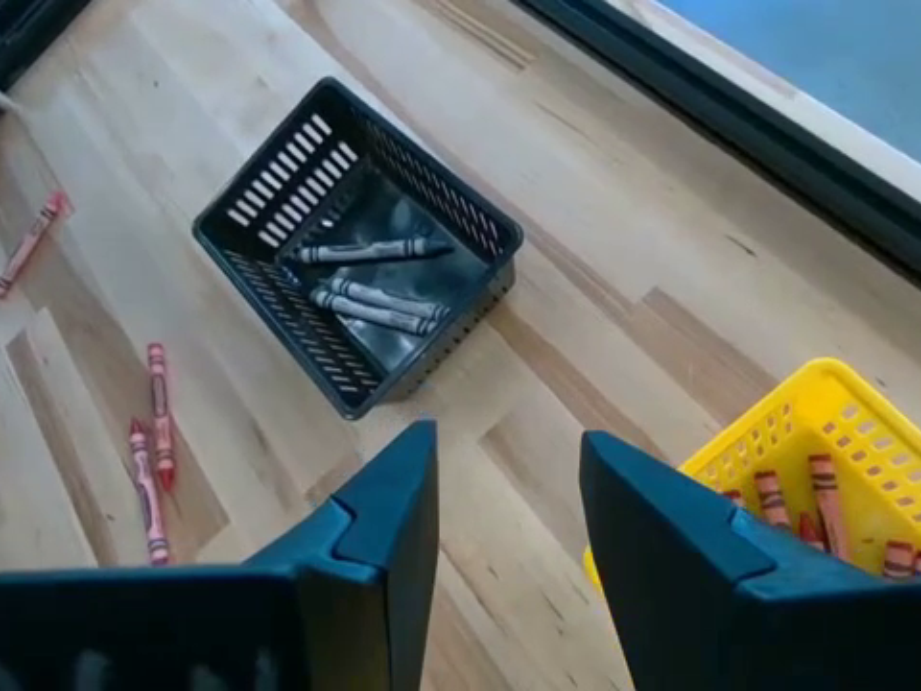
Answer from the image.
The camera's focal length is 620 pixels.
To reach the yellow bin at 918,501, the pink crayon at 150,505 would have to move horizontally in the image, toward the right.
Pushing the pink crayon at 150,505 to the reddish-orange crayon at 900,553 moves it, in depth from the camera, closer
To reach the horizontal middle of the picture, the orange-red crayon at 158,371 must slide right.
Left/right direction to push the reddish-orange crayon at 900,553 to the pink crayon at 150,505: left.
